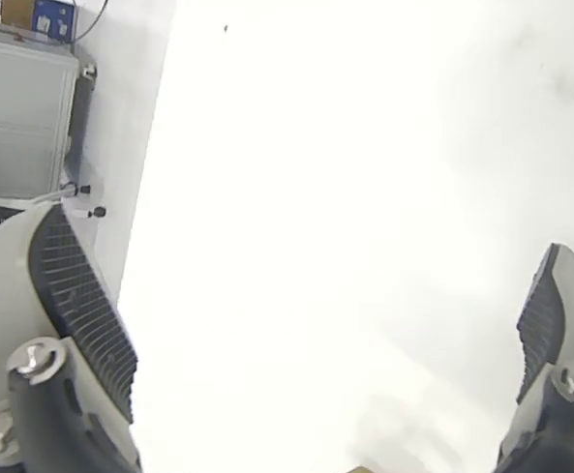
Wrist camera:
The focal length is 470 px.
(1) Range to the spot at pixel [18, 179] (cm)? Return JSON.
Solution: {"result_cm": 286.9}
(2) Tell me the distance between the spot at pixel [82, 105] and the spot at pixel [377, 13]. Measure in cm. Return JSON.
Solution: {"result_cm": 324.2}
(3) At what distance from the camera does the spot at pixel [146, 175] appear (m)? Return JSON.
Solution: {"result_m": 0.426}
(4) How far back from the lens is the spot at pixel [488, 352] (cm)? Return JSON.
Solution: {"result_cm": 17.9}
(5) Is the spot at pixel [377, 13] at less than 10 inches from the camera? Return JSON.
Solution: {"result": true}
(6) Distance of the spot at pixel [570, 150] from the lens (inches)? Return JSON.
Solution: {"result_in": 6.0}
